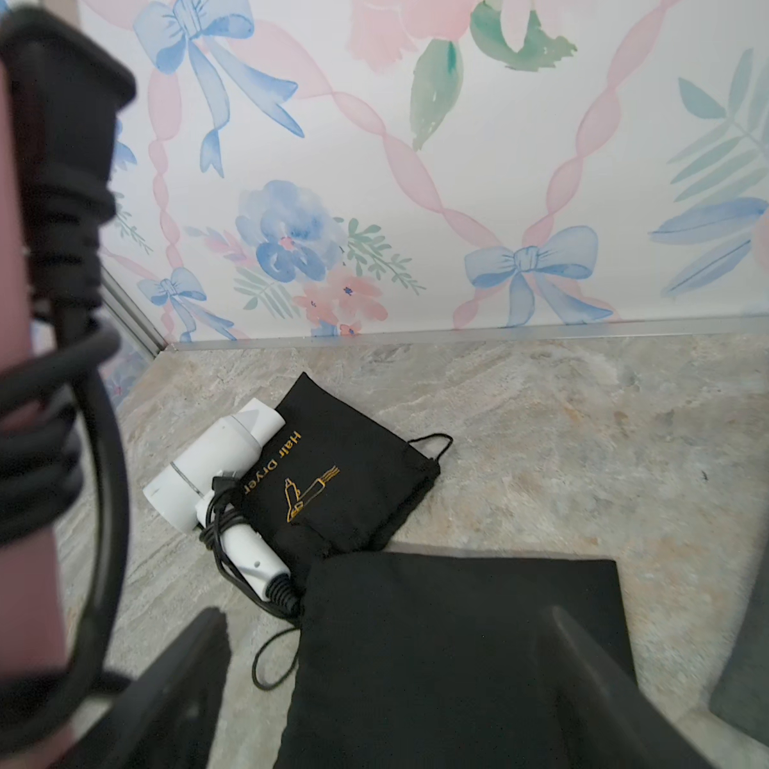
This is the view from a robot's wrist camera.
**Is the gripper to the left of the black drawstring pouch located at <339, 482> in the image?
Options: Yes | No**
No

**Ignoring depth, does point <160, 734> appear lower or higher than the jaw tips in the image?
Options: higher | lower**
lower

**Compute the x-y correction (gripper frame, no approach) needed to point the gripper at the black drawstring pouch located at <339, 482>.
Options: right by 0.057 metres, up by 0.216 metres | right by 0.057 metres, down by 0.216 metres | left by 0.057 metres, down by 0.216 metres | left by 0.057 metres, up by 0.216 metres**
left by 0.057 metres, down by 0.216 metres

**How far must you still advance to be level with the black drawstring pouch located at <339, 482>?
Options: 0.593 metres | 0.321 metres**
0.321 metres

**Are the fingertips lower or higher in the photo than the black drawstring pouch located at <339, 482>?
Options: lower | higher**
lower

